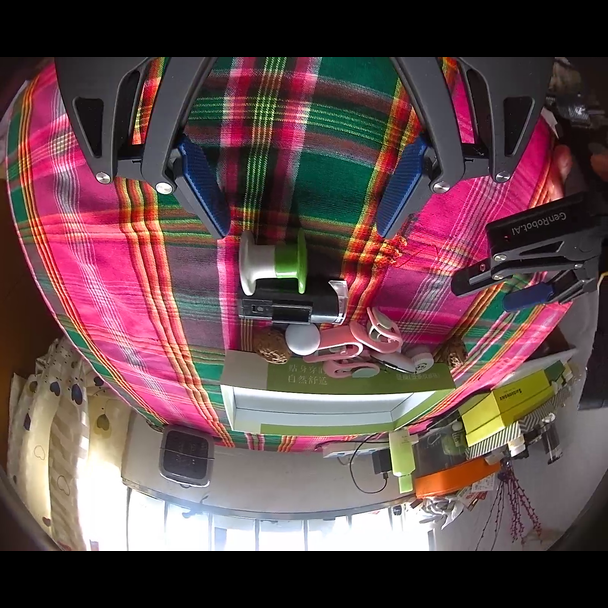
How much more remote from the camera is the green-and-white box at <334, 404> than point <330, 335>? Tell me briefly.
The green-and-white box at <334, 404> sits 11.0 centimeters further back.
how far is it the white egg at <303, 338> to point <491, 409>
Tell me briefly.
That's roughly 50.8 centimeters.
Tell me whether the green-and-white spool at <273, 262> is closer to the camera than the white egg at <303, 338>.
yes
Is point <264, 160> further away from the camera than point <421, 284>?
no
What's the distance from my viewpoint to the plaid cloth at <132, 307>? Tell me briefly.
It's roughly 15.6 centimeters from the lens.
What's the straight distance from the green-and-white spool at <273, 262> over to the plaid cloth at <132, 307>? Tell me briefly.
It's about 14.0 centimeters.
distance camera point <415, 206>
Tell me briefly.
About 8.1 centimeters.
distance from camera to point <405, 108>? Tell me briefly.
The depth is 7.7 centimeters.
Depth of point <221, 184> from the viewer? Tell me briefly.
Maybe 10.3 centimeters.
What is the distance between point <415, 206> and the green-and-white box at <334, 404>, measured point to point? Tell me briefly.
roughly 27.0 centimeters
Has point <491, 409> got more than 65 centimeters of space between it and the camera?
no
